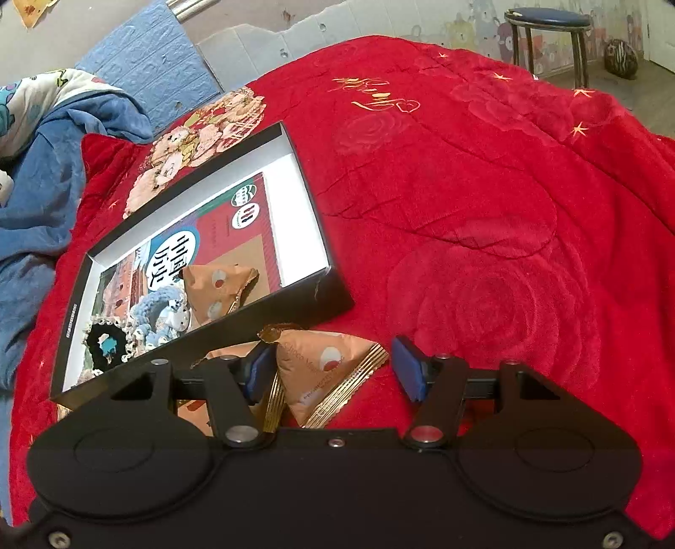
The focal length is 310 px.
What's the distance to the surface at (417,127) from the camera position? That's 10.6 in.
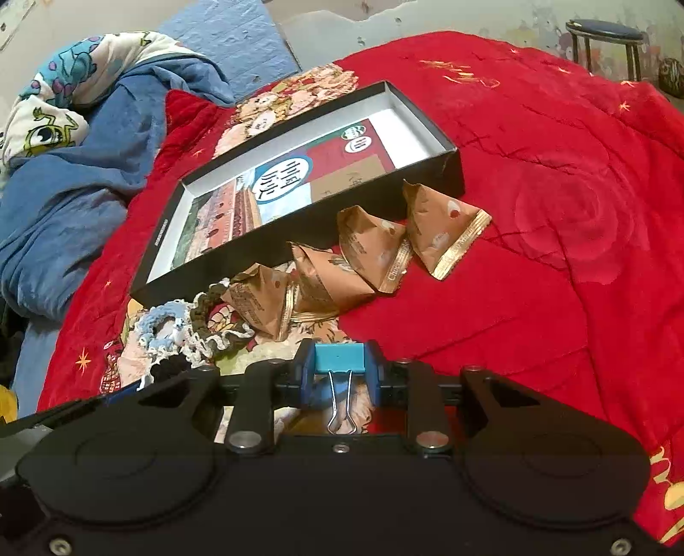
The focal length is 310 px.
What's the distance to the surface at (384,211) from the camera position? That's 8.9 in.
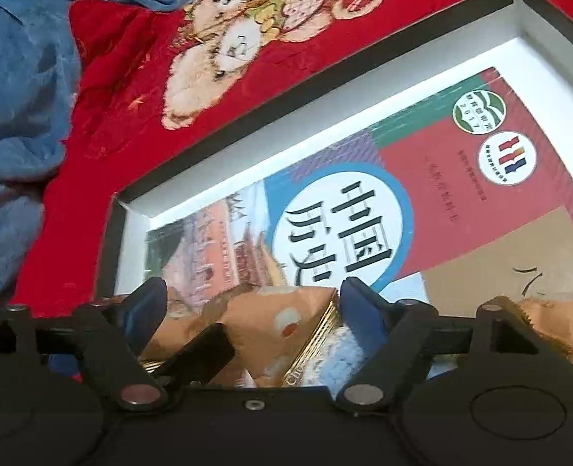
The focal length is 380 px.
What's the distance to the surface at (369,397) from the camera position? That's 2.3 in.
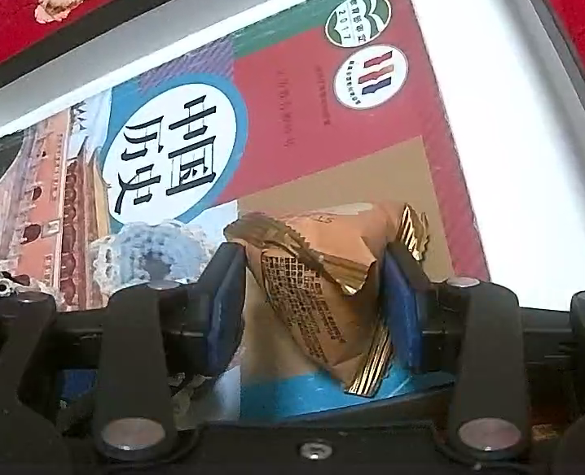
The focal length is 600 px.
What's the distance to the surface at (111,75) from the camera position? That's 12.0 in.
